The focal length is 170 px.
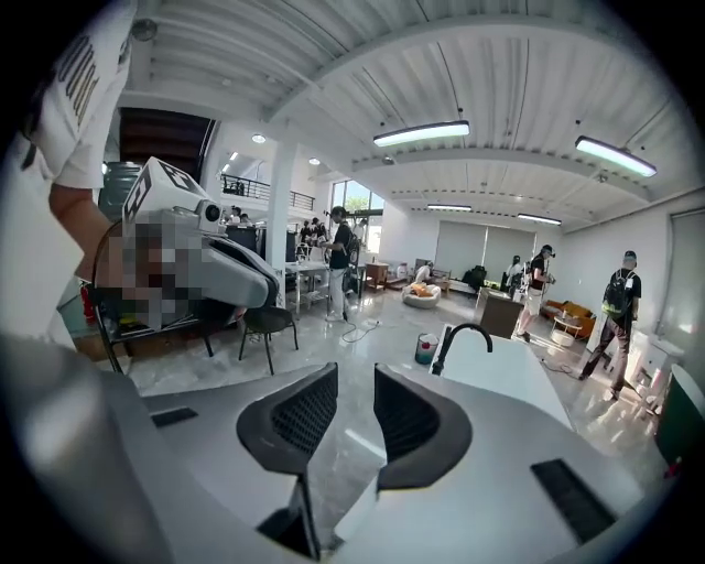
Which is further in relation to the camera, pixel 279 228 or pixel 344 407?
pixel 279 228

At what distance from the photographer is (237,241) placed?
198.9 cm

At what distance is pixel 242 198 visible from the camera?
5813 millimetres

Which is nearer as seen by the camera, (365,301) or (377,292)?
(365,301)

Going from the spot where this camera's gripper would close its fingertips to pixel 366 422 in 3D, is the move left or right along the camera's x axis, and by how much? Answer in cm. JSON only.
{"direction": "right", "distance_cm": 8.1}

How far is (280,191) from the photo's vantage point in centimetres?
200.6

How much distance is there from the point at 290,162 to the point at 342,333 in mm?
2541

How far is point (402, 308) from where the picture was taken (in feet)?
11.050

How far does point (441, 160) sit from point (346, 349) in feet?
10.261

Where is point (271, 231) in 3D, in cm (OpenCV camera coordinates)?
(-116.7, -69.7, 210.4)

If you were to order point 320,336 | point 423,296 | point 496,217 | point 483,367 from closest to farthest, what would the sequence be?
point 483,367
point 320,336
point 423,296
point 496,217

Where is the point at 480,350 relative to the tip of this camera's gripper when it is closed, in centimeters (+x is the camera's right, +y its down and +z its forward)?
(98.4, 48.5, 96.1)

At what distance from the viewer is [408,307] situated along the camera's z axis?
348.7cm

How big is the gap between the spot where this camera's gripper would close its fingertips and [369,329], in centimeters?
238.0

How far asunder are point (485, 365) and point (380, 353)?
1.123 meters

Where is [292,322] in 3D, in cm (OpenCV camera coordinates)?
(-64.4, 40.7, 160.3)

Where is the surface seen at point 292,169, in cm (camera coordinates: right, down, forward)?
(-91.7, -163.8, 204.7)

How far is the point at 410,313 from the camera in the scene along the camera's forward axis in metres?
3.192

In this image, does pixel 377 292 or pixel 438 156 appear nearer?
pixel 438 156

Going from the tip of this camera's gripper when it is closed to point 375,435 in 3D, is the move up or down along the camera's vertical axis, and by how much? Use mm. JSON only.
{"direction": "down", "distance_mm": 986}

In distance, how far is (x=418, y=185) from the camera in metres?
3.710

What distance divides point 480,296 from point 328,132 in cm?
357.2

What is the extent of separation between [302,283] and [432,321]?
8.272 feet

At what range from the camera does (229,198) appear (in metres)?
5.374

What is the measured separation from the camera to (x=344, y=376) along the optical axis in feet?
4.726

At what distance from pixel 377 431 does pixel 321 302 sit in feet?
8.405

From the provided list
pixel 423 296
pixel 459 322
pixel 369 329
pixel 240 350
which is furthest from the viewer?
pixel 423 296
